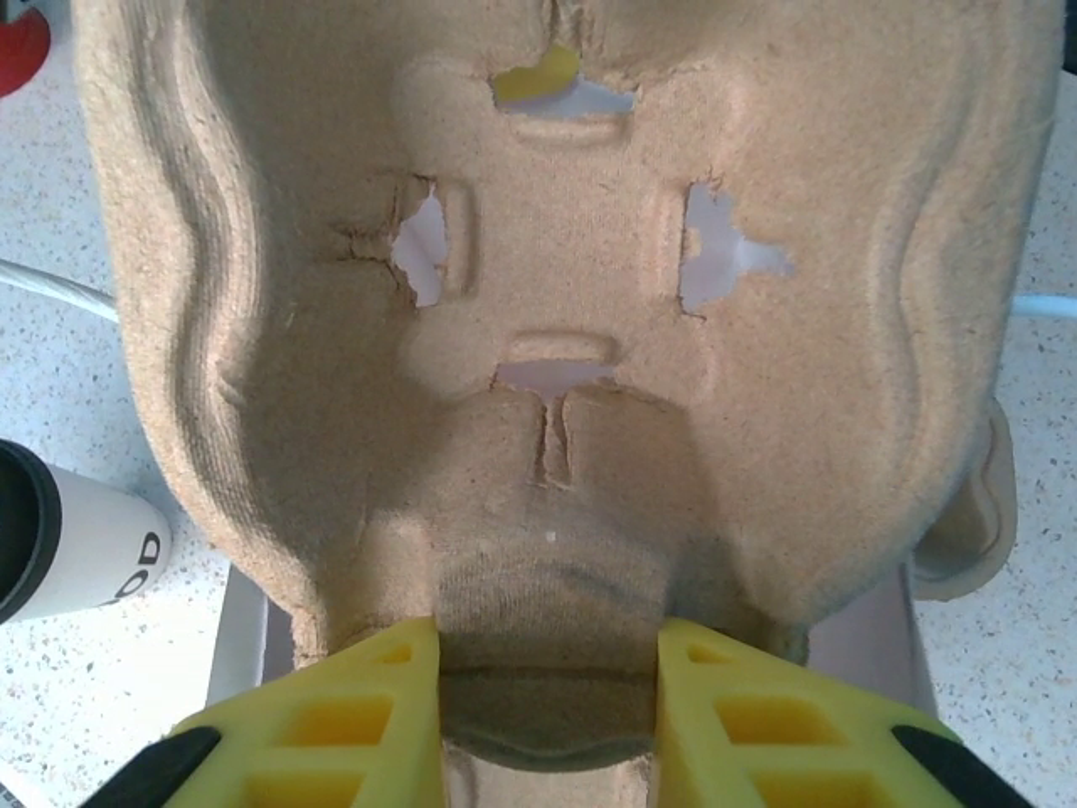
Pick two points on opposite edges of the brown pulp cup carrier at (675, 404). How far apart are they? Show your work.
Real span ≈ 10.3 cm
Endpoints: (137, 404), (997, 404)
Apparent span = 997 − 137 = 860 px
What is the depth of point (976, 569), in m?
0.27
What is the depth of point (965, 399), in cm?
7.8
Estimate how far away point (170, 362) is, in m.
0.07
